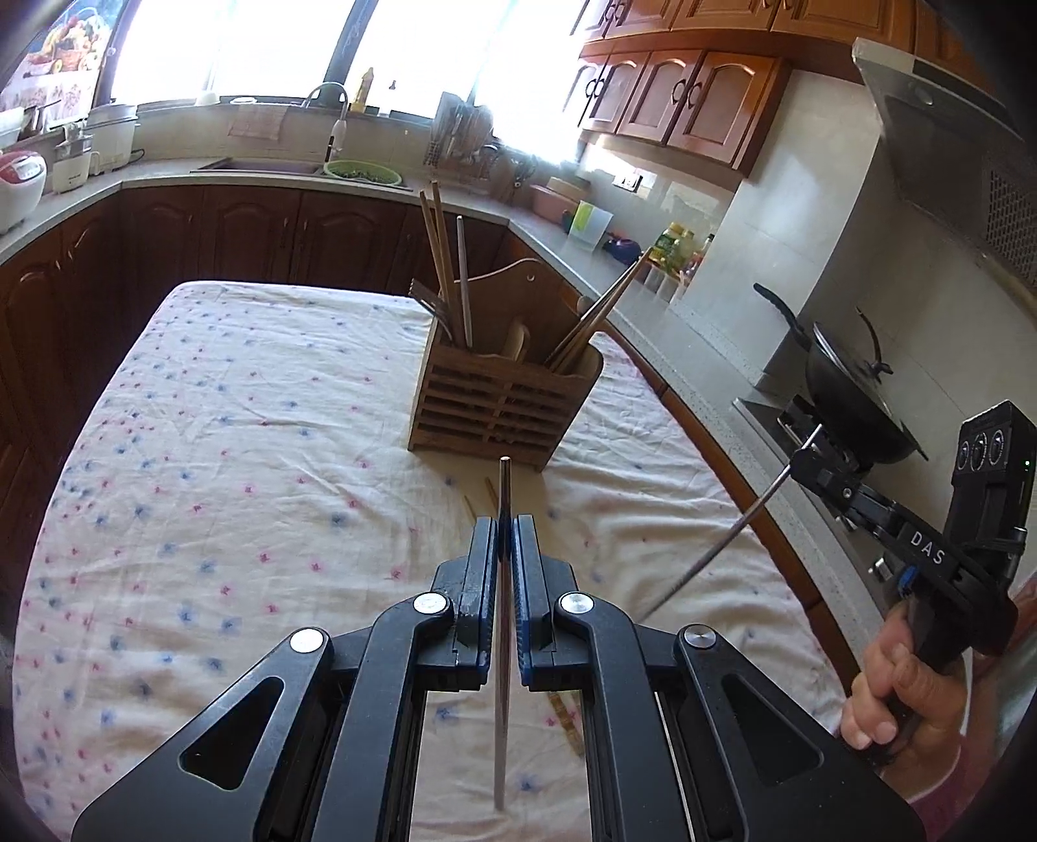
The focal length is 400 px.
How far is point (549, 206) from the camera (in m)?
1.544
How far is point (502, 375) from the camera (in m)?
0.328
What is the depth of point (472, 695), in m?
0.216
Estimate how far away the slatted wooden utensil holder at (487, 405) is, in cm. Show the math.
True span ≈ 19.0 cm
Edges: (492, 458), (534, 260)
Span in pixels = √((534 - 492)² + (458 - 260)²) = 202 px
Depth = focal length × true span / span in pixels = 400 × 19.0 / 202 = 37.6 cm
